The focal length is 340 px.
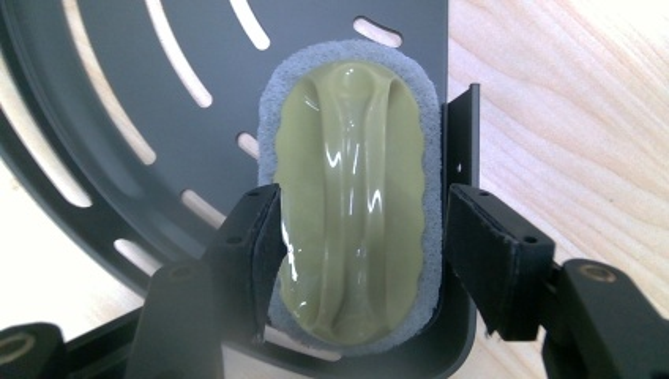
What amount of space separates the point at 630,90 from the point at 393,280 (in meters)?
0.155

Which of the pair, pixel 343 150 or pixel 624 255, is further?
pixel 624 255

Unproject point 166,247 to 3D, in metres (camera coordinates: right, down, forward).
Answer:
(-0.084, 0.029, 0.172)

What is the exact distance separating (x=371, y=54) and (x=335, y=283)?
0.097 metres

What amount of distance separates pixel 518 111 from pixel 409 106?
70mm

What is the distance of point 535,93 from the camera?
0.171 meters

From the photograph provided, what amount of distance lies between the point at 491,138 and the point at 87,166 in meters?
0.204

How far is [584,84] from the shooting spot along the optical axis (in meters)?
0.170

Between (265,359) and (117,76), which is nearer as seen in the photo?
(265,359)

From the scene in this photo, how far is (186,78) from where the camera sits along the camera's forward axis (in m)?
0.171

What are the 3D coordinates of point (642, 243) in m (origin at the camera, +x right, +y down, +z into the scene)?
(0.159, 0.027, 0.174)

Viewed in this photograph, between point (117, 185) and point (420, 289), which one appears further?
point (117, 185)

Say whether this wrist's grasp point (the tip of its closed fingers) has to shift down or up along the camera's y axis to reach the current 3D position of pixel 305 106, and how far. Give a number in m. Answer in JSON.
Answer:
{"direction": "up", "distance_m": 0.041}

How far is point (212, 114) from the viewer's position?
171mm

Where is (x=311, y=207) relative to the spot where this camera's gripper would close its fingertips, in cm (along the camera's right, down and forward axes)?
(-1.7, -0.1, 2.2)

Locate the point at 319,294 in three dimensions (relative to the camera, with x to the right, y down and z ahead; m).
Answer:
(-0.005, 0.041, 0.134)

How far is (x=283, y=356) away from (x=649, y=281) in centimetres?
18.8

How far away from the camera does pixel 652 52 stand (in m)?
0.169

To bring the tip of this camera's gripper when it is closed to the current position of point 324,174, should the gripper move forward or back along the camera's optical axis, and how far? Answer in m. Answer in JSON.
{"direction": "forward", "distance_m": 0.019}

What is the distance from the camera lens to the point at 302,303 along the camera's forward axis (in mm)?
137

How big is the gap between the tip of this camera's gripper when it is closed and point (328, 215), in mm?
21

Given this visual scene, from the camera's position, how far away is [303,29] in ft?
0.557

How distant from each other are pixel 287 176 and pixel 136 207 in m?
0.089

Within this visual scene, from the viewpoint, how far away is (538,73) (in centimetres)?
17.0

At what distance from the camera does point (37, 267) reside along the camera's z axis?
17.5 cm
